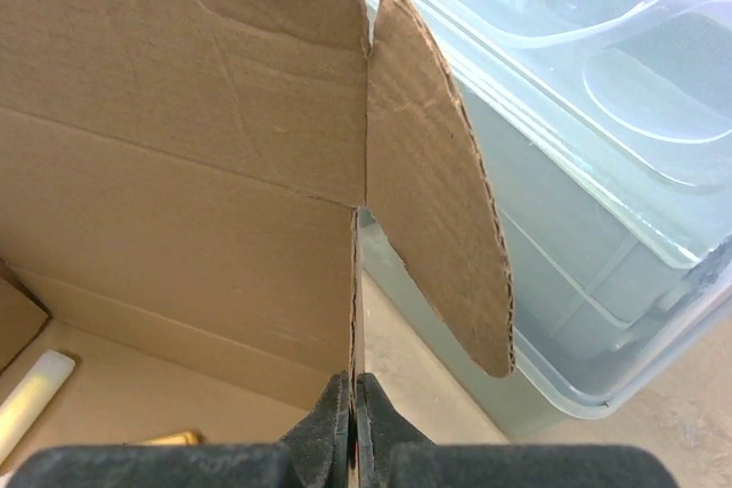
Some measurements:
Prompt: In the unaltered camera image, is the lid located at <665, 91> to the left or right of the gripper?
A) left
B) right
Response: B

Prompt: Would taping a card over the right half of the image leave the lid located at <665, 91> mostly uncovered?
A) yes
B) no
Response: B

